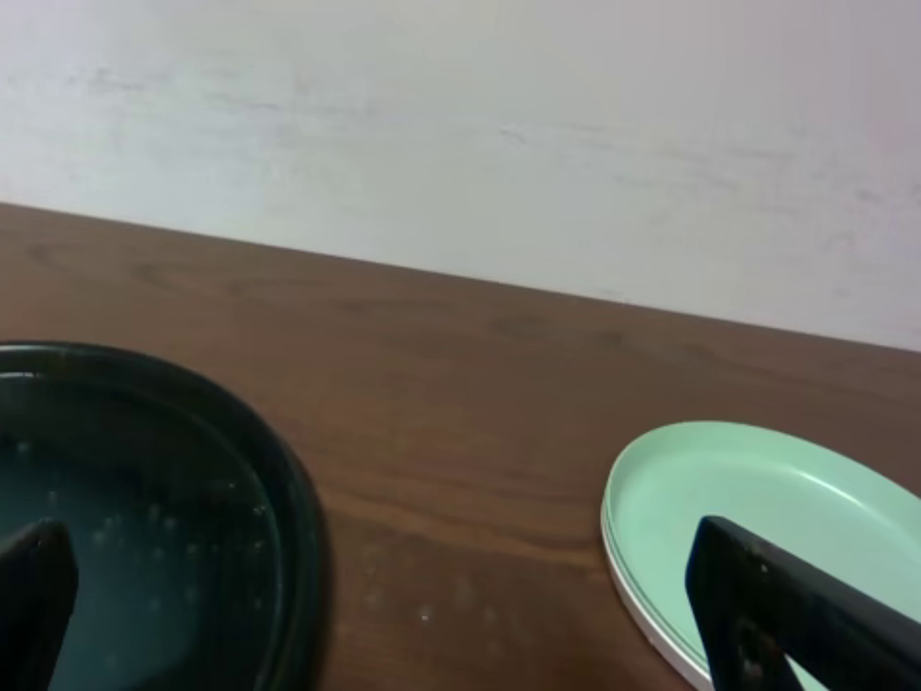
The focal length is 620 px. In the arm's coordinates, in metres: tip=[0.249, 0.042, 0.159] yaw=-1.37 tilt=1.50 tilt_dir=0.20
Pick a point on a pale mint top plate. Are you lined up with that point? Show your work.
Pale mint top plate: pixel (745, 473)
Going straight down, the gripper lands: below the image
Gap right in the image ≈ 0.223 m
Gap up in the image ≈ 0.213 m
Image right, in the arm's axes = (cos(yaw), sin(yaw)) = (cos(-1.37), sin(-1.37)) = (0.199, -0.980)
Image up, in the arm's axes = (-sin(yaw), cos(yaw)) = (0.980, 0.199)
Move = gap right × image right + gap up × image up = 0.223 × (0.199, -0.980) + 0.213 × (0.980, 0.199) = (0.253, -0.176) m
Target = tip + move = (0.249, 0.042) + (0.253, -0.176) = (0.502, -0.134) m
Distance to move = √(0.253² + (-0.176)²) = 0.308 m
Lined up (within 0.02 m)? 0.308 ≥ 0.02, so no
